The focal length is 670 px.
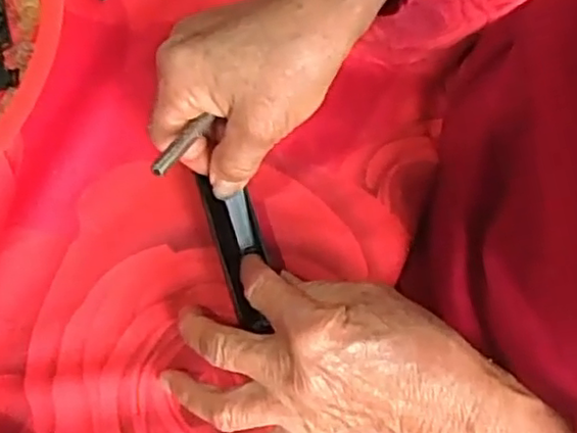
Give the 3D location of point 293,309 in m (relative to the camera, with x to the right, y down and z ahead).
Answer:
(0.002, 0.041, 0.296)

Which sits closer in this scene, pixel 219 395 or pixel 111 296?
pixel 219 395

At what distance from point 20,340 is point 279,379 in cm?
14.7

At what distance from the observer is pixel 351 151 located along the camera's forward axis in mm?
383

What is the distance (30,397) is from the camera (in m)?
0.34

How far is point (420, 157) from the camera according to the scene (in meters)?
0.38

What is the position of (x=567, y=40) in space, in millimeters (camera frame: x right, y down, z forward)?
(106, -67, 257)

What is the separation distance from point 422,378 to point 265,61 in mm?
150

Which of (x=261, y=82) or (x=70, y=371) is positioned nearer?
(x=261, y=82)

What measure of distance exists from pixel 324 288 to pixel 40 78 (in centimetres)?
16.8

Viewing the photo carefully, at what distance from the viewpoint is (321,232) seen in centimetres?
37.2

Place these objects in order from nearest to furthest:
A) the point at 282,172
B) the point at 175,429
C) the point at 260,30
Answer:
the point at 260,30 < the point at 175,429 < the point at 282,172

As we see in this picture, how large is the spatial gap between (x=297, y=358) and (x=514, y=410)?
0.09 m

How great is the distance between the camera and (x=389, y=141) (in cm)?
38.2

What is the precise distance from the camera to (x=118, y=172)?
379 mm

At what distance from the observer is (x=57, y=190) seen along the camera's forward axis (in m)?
0.37

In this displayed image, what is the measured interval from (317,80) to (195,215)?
0.12 m

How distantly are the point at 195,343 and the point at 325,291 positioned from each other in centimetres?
6.8

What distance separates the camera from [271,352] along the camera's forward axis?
300mm

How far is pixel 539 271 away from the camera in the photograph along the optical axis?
28.1cm

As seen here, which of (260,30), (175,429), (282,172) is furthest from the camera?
(282,172)

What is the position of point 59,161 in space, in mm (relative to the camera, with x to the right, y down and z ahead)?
(-128, -31, 375)

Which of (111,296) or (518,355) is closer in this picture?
(518,355)
